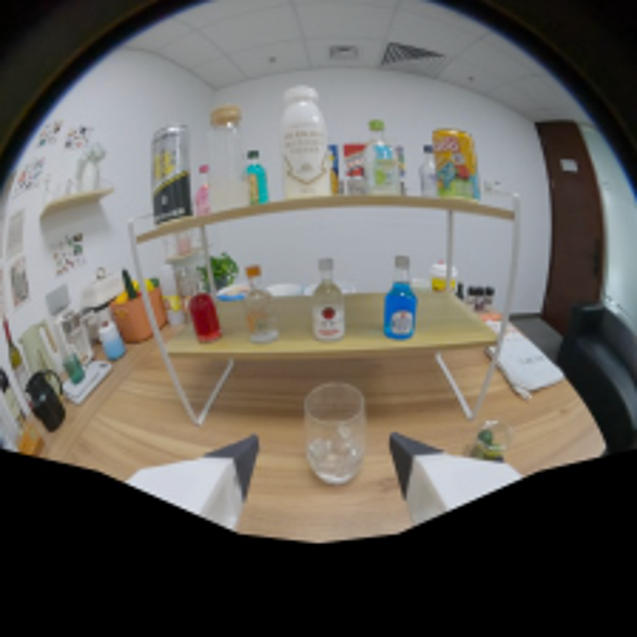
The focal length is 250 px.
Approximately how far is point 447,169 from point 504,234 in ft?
7.845

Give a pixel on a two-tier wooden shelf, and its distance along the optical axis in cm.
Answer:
(342, 342), 30.3 cm

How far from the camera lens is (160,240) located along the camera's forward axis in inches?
47.59

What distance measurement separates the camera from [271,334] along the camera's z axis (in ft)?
1.019

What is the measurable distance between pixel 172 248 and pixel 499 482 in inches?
66.07

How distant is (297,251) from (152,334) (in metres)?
1.514

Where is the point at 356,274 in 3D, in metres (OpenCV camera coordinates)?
(0.327, -0.393, 2.091)

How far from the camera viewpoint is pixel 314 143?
0.689 ft

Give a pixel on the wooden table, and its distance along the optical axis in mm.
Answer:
[172,427], 367 mm

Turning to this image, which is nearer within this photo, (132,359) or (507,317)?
(507,317)

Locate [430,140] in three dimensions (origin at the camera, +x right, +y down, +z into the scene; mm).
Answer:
(954, -1530, 1522)

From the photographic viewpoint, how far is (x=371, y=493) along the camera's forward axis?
256 mm

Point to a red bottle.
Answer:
(206,311)

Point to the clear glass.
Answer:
(334,433)

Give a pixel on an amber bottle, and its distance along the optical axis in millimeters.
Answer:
(257, 305), 291 millimeters

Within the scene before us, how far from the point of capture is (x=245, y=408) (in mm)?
423

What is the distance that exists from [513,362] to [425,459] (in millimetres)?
513

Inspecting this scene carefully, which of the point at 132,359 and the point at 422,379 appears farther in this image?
the point at 132,359

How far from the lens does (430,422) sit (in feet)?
1.159

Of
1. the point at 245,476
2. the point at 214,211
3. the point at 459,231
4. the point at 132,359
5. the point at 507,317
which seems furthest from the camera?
the point at 459,231

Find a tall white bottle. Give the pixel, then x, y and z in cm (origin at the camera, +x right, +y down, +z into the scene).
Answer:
(302, 143), at (-1.6, -18.3, 20.8)

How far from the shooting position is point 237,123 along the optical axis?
0.692 feet

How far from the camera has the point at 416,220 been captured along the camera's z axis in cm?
185.2
